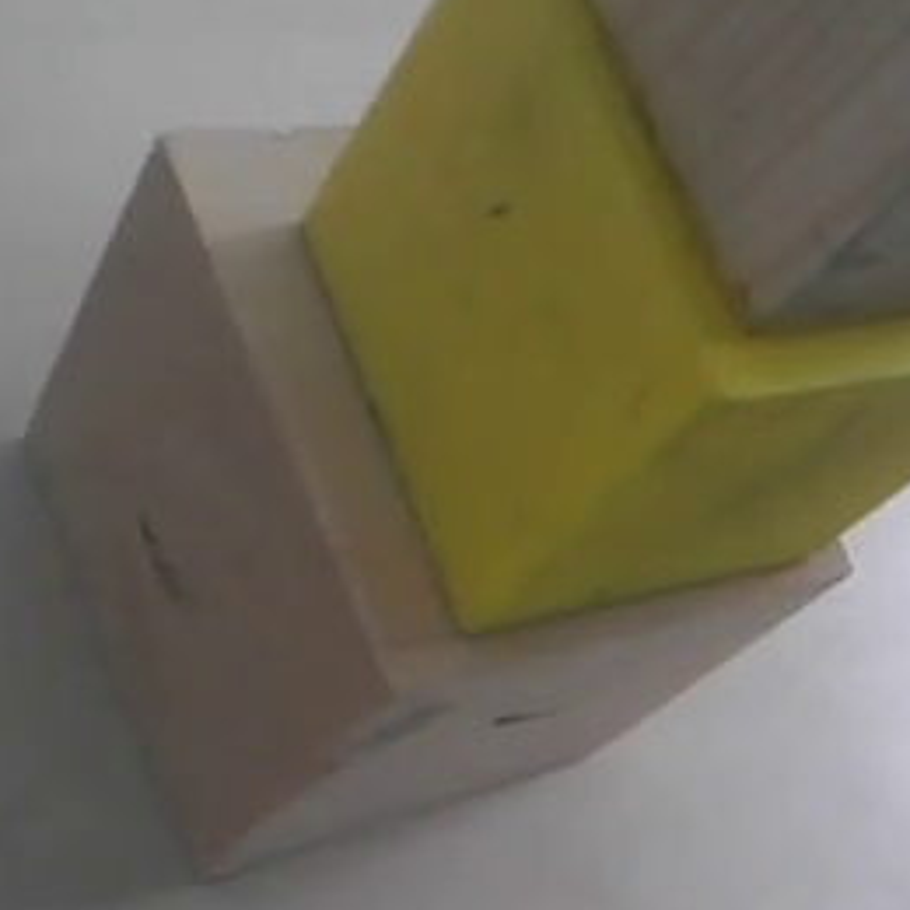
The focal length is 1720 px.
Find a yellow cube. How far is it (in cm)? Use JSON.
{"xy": [607, 442], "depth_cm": 18.3}
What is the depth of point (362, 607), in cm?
20.5
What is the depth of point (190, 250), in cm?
21.5
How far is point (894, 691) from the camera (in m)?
0.36
